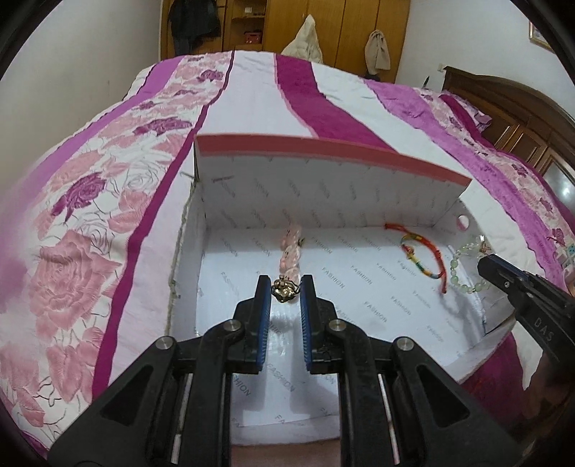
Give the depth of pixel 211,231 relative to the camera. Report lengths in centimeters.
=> Roughly 18.5 cm from the viewpoint.
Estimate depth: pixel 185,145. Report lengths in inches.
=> 11.2 in.
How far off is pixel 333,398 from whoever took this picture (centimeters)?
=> Maybe 10.3 cm.
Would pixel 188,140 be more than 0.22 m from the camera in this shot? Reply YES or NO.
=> YES
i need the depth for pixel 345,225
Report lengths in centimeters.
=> It's 21.2 cm away.
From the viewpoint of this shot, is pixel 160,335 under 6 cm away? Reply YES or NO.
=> NO
